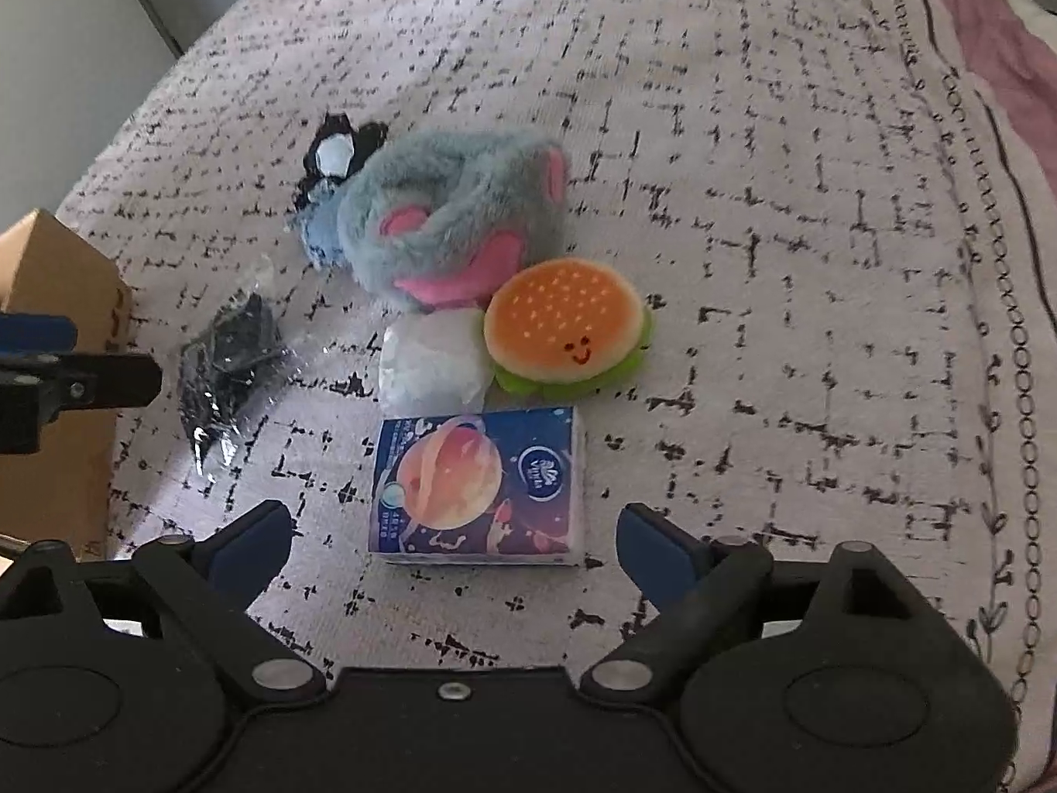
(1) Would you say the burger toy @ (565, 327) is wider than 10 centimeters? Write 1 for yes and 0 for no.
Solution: 0
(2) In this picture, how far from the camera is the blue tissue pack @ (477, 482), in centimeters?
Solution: about 19 centimeters
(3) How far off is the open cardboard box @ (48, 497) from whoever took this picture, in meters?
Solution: about 0.23 meters
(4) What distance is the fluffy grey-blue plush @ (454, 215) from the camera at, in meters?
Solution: about 0.20 meters
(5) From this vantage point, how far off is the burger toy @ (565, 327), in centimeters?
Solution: about 20 centimeters
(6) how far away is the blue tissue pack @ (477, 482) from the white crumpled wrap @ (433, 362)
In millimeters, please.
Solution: about 51 millimeters
